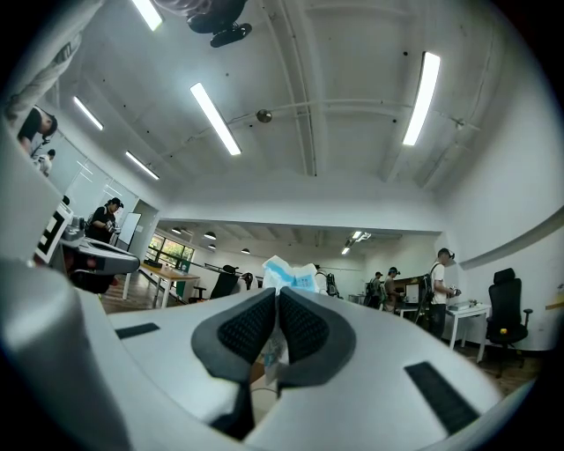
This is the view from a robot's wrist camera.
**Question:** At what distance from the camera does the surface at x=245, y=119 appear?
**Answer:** 208.4cm

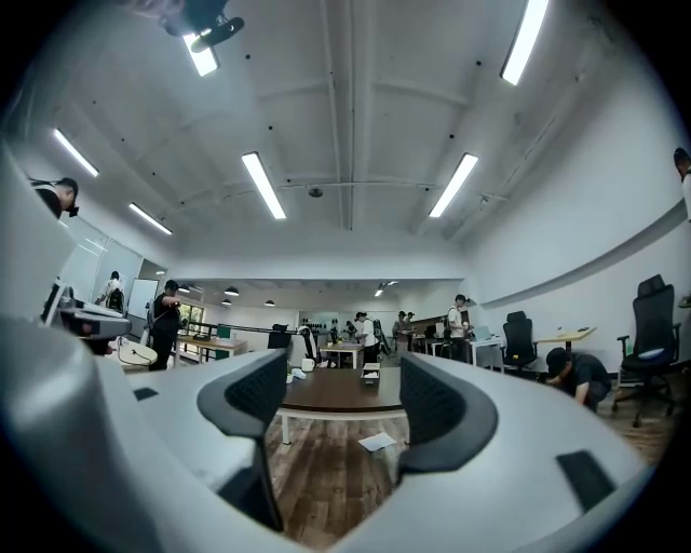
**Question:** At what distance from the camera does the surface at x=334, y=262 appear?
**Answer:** 354.1cm

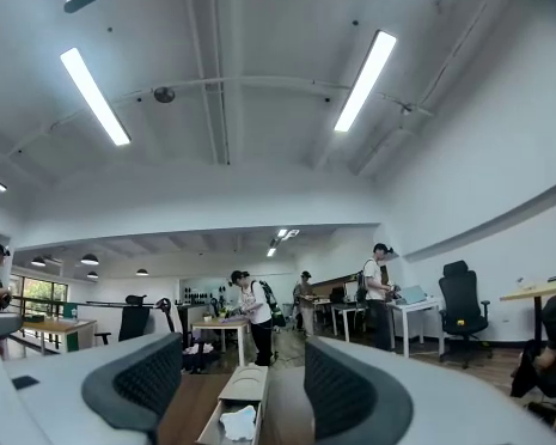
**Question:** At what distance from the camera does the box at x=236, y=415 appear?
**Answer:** 26.9cm

